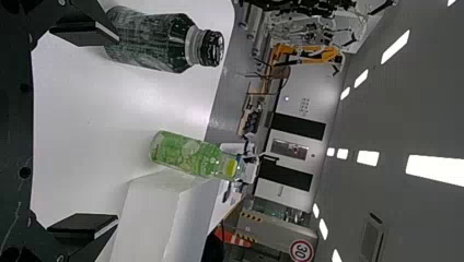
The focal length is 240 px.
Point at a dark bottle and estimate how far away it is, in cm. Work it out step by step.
Position in the image: (163, 45)
Edges: (161, 70), (167, 14)
Size in the image = √((167 - 161)² + (70 - 14)²) = 56 px
Actual size ≈ 5.7 cm
Distance from the camera = focal length × actual size / size in the image = 240 × 5.7 / 56 = 24.4 cm
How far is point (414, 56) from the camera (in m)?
4.005
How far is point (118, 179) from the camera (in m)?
0.348
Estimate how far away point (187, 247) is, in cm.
59.3
